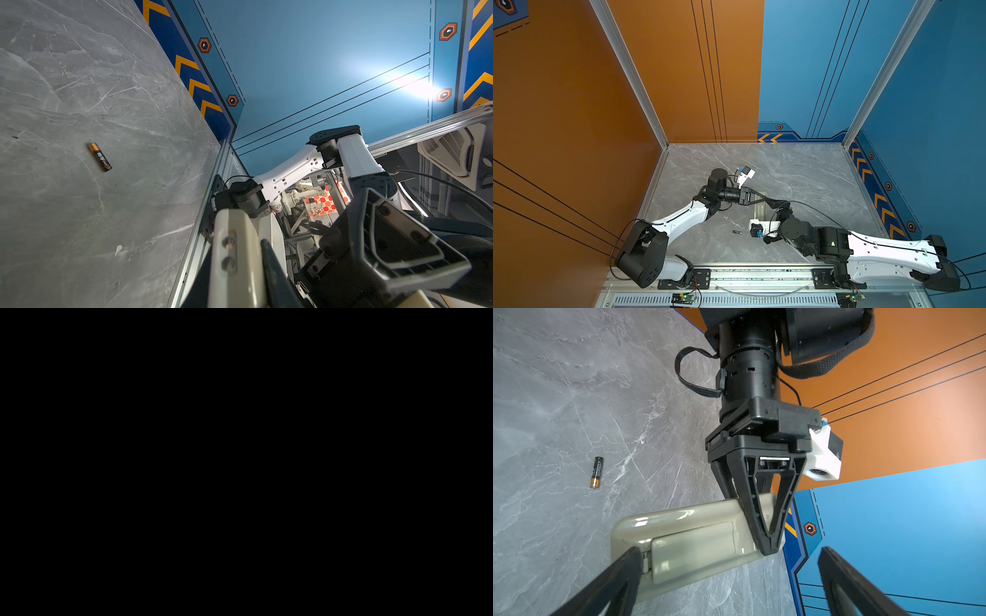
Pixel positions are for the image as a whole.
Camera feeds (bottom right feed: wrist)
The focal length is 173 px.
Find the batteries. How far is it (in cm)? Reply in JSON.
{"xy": [596, 472], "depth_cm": 25.5}
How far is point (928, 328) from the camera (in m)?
0.49
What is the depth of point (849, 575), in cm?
7.1
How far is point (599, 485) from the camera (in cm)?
26.0
